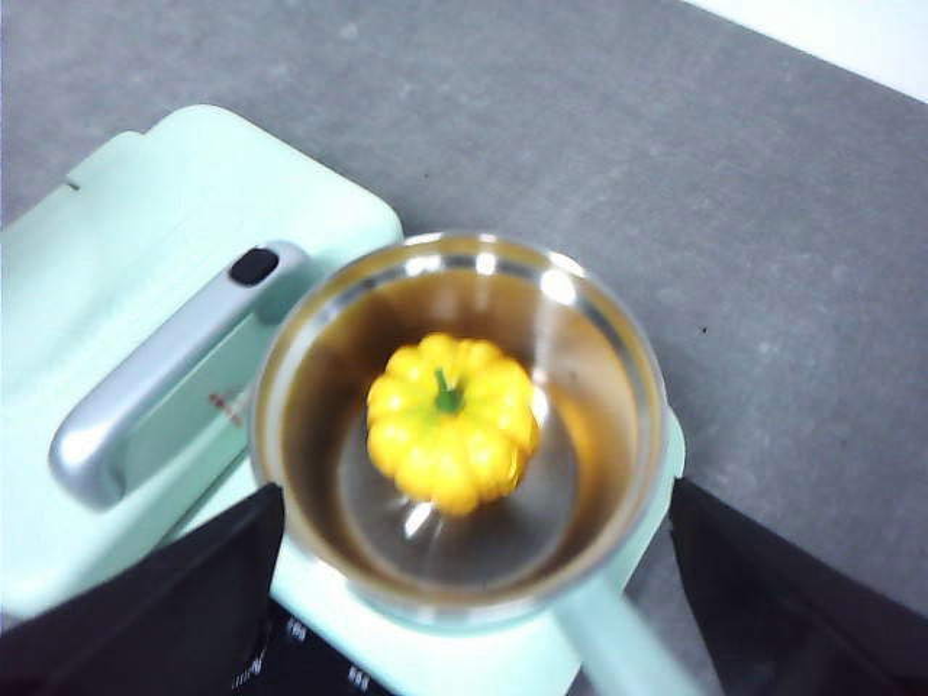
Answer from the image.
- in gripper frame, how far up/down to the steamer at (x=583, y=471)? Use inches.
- Down 3.4 inches.
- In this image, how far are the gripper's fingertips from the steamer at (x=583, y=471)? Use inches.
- 7.1 inches.
